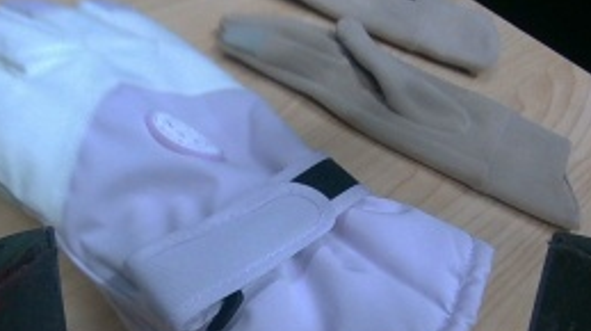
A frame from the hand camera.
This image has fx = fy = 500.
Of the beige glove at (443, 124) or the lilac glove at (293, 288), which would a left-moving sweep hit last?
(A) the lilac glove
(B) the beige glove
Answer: (A) the lilac glove
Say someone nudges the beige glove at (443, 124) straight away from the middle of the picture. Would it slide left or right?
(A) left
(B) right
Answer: (B) right
